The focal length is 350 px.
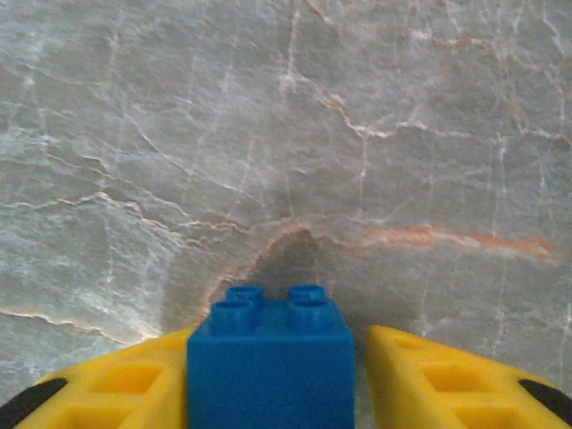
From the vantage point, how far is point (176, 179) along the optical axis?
0.098 m

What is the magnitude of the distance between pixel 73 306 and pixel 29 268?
17 millimetres

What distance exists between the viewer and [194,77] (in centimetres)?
9.8

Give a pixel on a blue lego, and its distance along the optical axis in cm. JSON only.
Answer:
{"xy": [268, 357], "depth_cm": 6.8}

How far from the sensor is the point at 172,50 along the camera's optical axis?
0.324 ft

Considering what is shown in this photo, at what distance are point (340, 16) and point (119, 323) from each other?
0.106 metres

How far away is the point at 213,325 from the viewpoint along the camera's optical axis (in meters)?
0.073

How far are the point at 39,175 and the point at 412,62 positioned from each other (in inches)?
4.34

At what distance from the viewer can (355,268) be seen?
0.097 meters

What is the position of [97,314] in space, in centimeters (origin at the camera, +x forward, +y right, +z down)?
(9.7, -5.3, 2.9)

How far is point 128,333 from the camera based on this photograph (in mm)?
96

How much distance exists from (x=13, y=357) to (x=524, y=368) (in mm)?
141

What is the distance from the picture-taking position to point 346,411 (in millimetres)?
69

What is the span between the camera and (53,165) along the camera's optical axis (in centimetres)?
9.8

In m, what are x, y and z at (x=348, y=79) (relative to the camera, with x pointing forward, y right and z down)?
(0.098, 0.016, -0.037)
